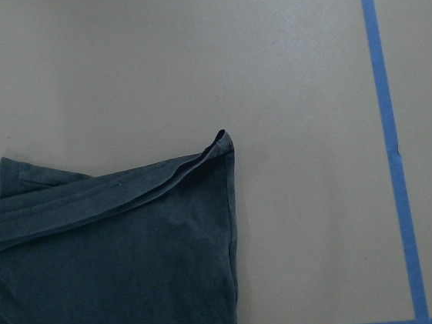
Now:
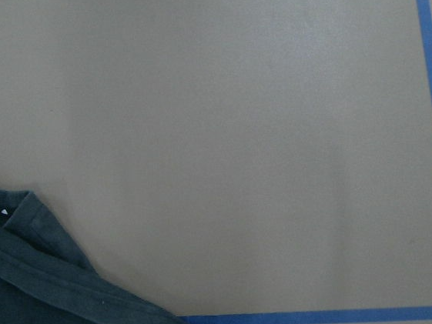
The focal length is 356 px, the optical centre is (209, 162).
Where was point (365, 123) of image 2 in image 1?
[317, 143]
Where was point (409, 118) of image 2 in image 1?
[360, 137]
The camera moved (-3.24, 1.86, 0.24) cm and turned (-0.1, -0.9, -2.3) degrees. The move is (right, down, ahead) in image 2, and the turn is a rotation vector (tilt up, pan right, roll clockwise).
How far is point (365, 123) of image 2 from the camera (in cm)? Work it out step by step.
Same point in image 1: (317, 143)
Lens distortion: small
With the camera's turn undone = (317, 143) rotated by (0.1, 0.9, 2.3) degrees = (324, 147)
Parallax in x = 324 - 365 = -41 px
Pixels from centre = 324 - 209 = 115 px
Depth = (focal length * move right - pixels from centre * move ahead) / parallax = (356 * (-3.24) - 115 * 0.24) / (-41) = (-1153.44 - 27.6) / (-41) = -1181.04 / (-41) = 28.8 cm
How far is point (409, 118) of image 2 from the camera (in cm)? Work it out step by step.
Same point in image 1: (360, 137)
Lens distortion: small
With the camera's turn undone = (360, 137) rotated by (0.1, 0.9, 2.3) degrees = (368, 142)
Parallax in x = 368 - 409 = -41 px
Pixels from centre = 368 - 209 = 159 px
Depth = (focal length * move right - pixels from centre * move ahead) / parallax = (356 * (-3.24) - 159 * 0.24) / (-41) = (-1153.44 - 38.16) / (-41) = -1191.6 / (-41) = 29.1 cm
